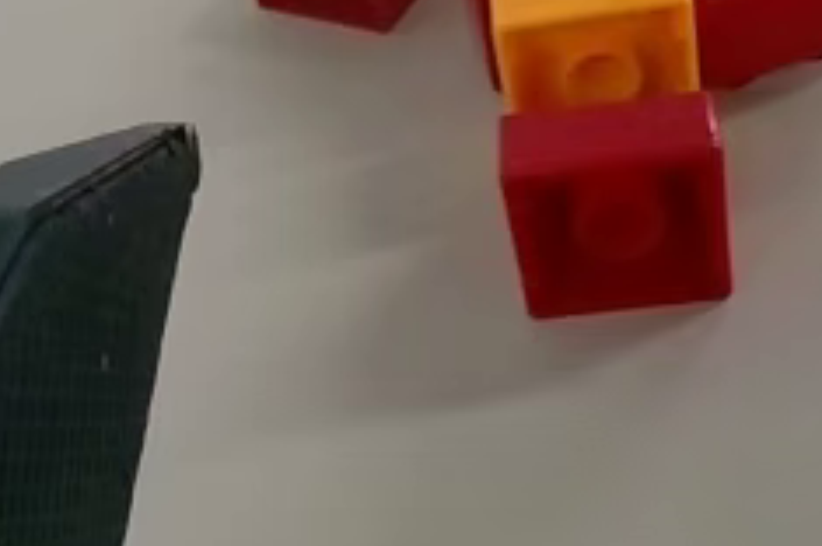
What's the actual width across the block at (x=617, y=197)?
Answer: About 2.9 cm.
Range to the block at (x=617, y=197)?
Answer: About 18.2 cm.
